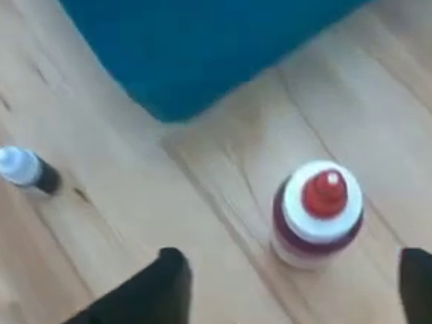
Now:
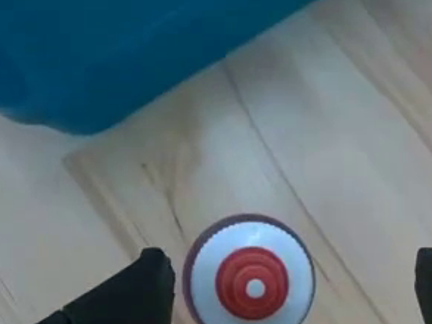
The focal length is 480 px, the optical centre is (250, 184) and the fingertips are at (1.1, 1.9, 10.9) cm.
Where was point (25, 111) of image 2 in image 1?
[144, 93]
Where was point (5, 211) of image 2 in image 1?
[119, 180]
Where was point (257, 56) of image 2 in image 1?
[303, 62]
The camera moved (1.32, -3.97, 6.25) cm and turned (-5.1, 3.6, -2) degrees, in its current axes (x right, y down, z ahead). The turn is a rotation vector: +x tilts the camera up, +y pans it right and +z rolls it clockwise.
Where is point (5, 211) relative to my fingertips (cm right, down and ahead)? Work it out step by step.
In image 1: (119, 180)
Lens distortion: small
With the camera's turn undone = (119, 180) rotated by (5.1, -3.6, 2) degrees = (86, 131)
Shift in x = 86 - 5 = 81 px
Pixels from centre = 86 - 250 = -164 px
Depth = (focal length · move right - pixels from centre · move ahead) / shift = (480 · 1.32 - (-164) · 6.25) / 81 = (633.6 - (-1025)) / 81 = 1658.6 / 81 = 20.5 cm
Right of the camera = (x - centre x) · depth / focal length = (5 - 250) · 20.5 / 480 = -10.5 cm
Down from the camera = (y - centre y) · depth / focal length = (211 - 184) · 20.5 / 480 = 1.2 cm
From the fingertips = (right, down, depth) - fingertips = (-10.5, 1.2, 20.5) - (1.1, 1.9, 10.9) = (-11.6, -0.7, 9.6) cm
Would closing now pinch that exact spot? no
